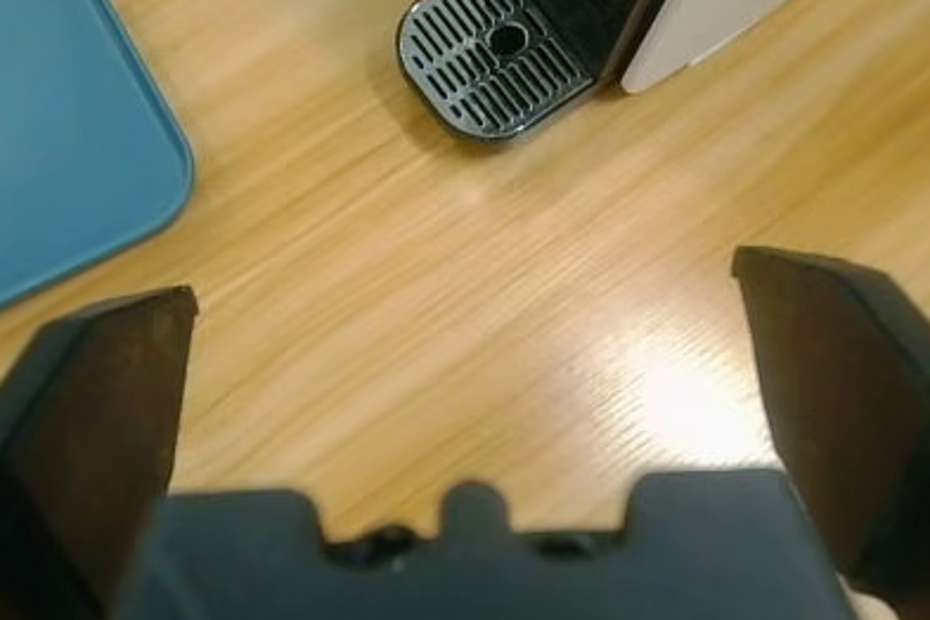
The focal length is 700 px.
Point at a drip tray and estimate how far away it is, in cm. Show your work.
Location: (481, 53)
Edges: (426, 98), (543, 17)
Apparent size = √((543 − 426)² + (98 − 17)²) = 142 px
Physical size ≈ 7.2 cm
Depth = focal length × physical size ÷ apparent size = 700 × 7.2 ÷ 142 = 35.5 cm
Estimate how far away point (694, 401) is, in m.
0.344
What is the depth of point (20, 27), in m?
0.346
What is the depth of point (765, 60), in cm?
38.2
